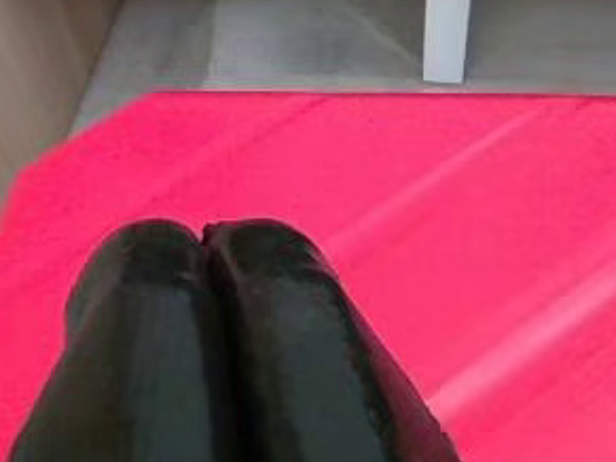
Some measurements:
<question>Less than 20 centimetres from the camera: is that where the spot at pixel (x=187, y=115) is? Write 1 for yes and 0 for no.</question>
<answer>0</answer>
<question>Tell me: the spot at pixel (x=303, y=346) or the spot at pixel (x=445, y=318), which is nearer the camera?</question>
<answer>spot at pixel (x=303, y=346)</answer>
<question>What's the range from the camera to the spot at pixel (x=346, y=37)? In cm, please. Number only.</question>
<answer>90.7</answer>
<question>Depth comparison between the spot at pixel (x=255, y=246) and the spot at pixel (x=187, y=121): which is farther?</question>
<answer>spot at pixel (x=187, y=121)</answer>
